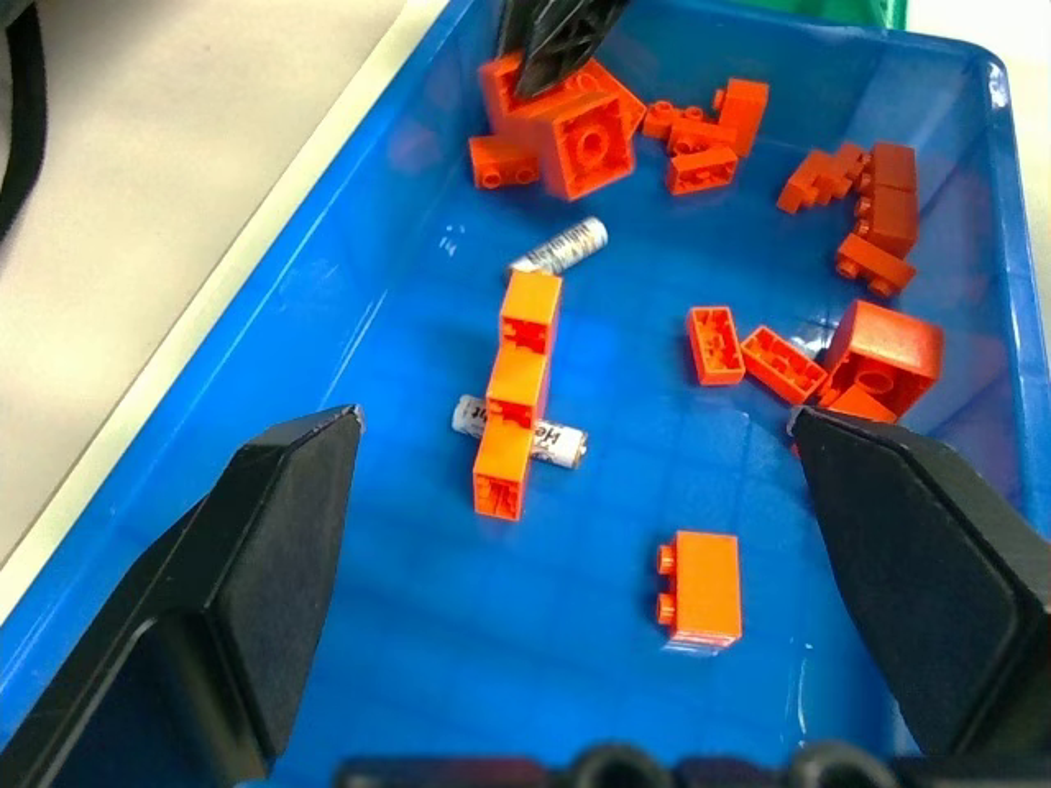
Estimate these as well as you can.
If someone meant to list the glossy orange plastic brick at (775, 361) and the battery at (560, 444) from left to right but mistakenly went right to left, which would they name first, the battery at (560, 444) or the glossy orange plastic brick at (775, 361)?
The glossy orange plastic brick
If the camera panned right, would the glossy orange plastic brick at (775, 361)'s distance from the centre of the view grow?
No
